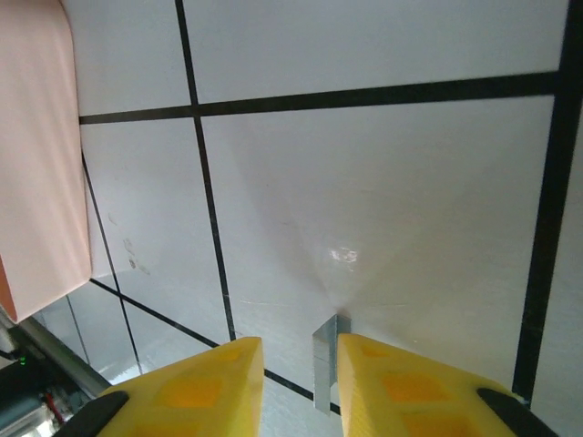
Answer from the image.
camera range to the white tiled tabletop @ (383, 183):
8.6cm
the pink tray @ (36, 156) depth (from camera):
16.5cm
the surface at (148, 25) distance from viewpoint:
12.1cm
